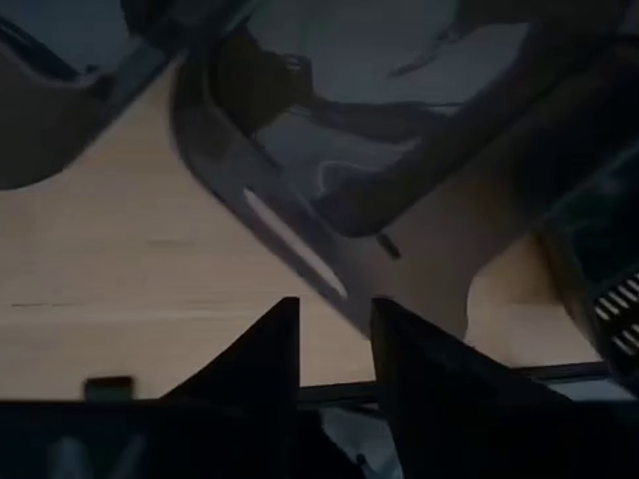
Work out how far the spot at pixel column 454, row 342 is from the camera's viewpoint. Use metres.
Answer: 0.079
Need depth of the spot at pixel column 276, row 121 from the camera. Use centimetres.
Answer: 18.7
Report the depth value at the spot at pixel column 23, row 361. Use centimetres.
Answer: 21.3
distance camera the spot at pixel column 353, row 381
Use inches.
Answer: 11.3
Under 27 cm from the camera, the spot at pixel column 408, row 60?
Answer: Yes.
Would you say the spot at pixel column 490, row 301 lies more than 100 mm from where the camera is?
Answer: Yes.
